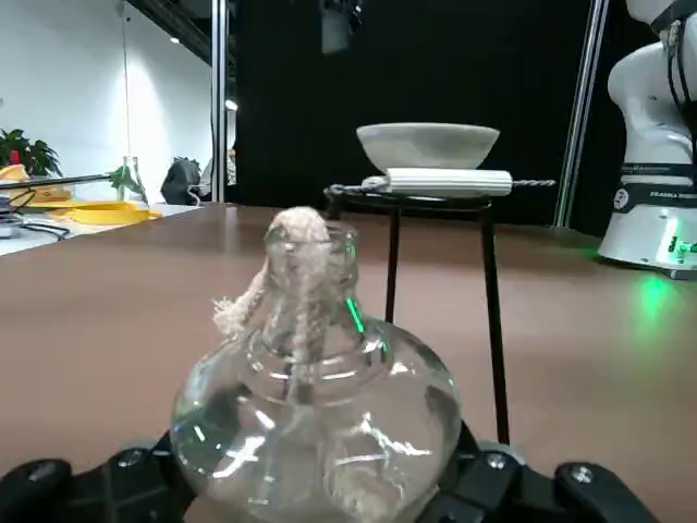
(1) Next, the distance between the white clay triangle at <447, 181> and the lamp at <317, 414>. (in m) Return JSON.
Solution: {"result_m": 0.114}
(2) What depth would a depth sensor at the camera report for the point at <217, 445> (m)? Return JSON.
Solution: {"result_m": 0.107}
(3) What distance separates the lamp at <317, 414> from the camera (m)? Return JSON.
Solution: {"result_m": 0.113}
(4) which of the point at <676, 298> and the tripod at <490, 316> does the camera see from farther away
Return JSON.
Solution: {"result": "point at <676, 298>"}
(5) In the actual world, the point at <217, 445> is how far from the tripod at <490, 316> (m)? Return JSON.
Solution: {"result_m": 0.143}
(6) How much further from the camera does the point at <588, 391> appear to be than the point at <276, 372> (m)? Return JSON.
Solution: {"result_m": 0.171}
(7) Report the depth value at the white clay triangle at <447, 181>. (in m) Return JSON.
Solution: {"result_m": 0.181}
